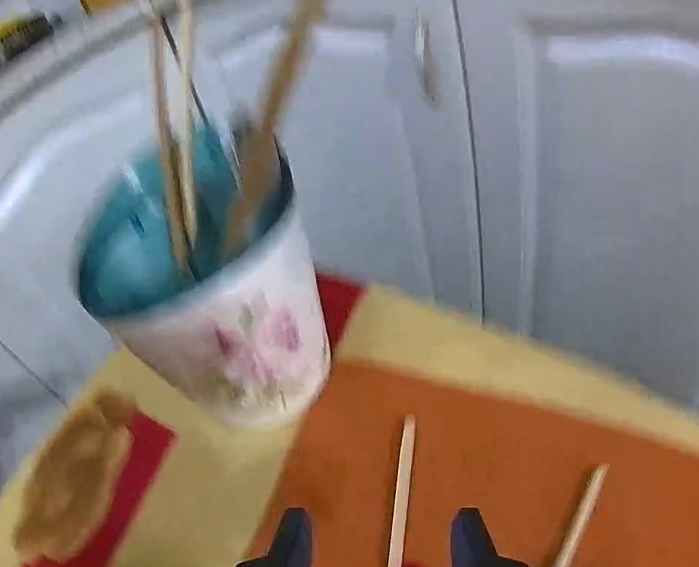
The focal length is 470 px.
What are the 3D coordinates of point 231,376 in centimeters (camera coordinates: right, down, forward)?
(-5.7, 4.3, 21.7)

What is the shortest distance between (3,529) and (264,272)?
0.985ft

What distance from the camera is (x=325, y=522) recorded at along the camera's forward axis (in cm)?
21.0

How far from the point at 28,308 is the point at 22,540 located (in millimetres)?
409

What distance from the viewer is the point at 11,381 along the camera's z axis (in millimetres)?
541

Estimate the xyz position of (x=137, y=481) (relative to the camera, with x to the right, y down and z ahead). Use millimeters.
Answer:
(-137, 118, 256)

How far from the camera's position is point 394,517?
0.656ft

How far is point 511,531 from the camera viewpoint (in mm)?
184

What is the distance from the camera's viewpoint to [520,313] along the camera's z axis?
655 millimetres

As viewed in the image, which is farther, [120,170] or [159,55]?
[120,170]

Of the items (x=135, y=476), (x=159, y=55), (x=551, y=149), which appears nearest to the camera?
(x=159, y=55)

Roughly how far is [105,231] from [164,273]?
0.147 feet

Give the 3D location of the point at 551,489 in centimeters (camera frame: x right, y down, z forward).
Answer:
(9.8, 9.5, 19.4)

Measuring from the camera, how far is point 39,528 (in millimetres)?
246

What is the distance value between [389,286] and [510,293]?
0.23 meters

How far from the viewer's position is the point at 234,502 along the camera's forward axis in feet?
0.76

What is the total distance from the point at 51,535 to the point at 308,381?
0.21 meters

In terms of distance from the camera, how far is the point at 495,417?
231mm

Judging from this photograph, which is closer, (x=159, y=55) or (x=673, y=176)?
(x=159, y=55)

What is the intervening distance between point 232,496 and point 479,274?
0.50m

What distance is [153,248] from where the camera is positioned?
0.26 metres

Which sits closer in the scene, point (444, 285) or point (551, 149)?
point (551, 149)

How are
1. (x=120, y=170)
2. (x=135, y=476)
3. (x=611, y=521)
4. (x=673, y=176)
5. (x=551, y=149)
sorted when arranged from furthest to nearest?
(x=120, y=170), (x=551, y=149), (x=673, y=176), (x=135, y=476), (x=611, y=521)
